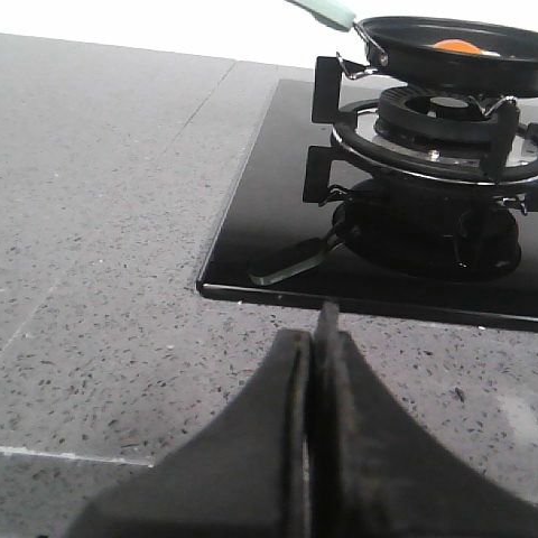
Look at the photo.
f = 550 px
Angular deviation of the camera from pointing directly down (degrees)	58
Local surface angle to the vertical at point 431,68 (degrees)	18
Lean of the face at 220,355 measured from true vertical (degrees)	90
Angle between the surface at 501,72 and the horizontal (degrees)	77
